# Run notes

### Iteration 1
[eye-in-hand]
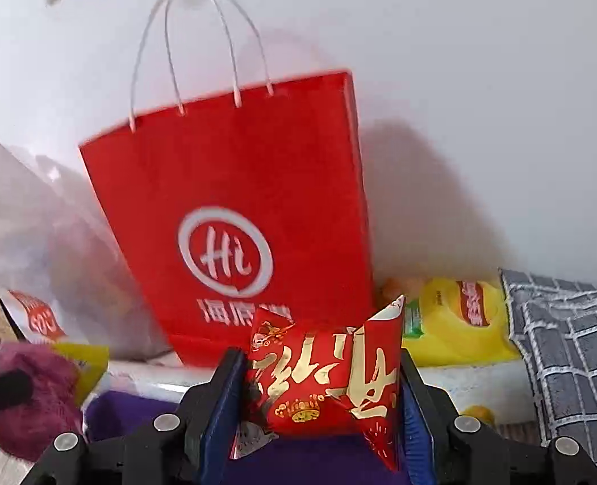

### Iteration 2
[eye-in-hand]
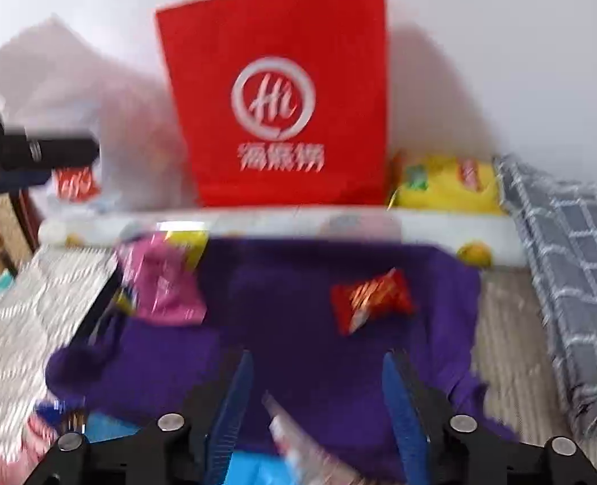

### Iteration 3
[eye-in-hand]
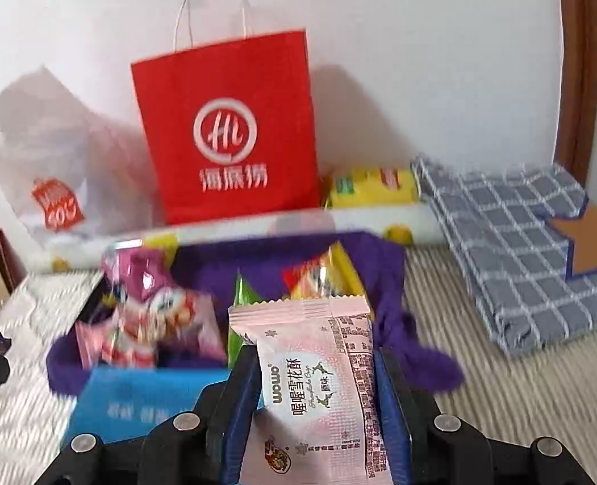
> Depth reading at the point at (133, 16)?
Around 43.8 centimetres.
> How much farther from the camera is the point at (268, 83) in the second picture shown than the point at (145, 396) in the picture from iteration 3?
10.5 centimetres.
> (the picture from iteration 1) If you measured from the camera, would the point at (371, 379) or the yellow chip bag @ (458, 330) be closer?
The point at (371, 379).
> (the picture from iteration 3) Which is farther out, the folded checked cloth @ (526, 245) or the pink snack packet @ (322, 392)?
The folded checked cloth.
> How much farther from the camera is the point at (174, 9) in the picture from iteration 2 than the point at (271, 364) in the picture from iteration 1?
16.7 centimetres.
